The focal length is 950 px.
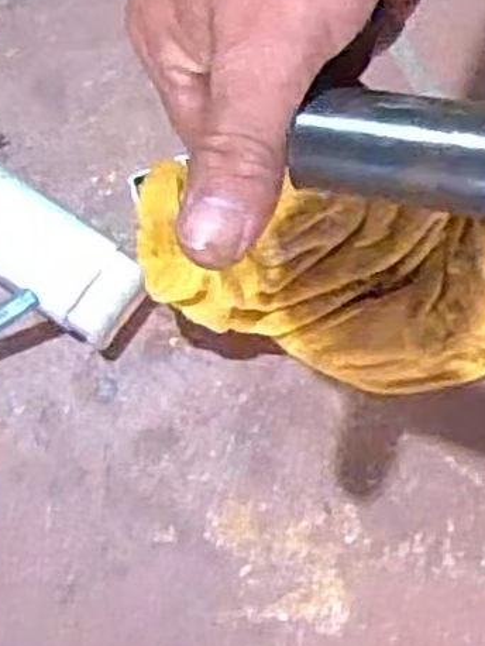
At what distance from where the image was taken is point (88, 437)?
1.420 feet

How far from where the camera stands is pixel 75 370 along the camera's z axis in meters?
0.438

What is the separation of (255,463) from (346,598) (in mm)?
68

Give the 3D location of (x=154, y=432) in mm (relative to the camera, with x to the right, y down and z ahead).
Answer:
(-40, 49, 432)

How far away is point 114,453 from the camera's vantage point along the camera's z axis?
1.416ft

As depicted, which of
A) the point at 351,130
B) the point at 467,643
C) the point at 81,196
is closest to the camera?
the point at 351,130

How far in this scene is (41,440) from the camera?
17.01 inches

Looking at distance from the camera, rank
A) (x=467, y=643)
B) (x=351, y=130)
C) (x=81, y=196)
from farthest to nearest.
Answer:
(x=81, y=196) → (x=467, y=643) → (x=351, y=130)

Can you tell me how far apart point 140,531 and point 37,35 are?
0.251 m

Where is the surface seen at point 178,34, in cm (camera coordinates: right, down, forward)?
(-1.7, -7.6, 24.6)

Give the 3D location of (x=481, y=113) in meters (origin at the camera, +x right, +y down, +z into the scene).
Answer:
(0.061, -0.053, 0.238)

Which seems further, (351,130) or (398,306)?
(398,306)

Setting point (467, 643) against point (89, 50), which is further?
point (89, 50)

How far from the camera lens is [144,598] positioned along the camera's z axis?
1.357ft

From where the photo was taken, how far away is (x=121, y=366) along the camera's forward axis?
0.438 meters

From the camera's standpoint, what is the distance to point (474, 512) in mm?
418

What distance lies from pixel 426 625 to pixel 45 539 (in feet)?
0.547

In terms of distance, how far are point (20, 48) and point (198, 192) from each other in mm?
274

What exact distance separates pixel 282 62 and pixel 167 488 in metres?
0.239

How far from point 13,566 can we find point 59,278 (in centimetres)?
12.5

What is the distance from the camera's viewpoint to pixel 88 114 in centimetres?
46.9

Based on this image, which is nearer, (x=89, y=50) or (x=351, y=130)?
(x=351, y=130)

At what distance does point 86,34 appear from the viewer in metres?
0.479
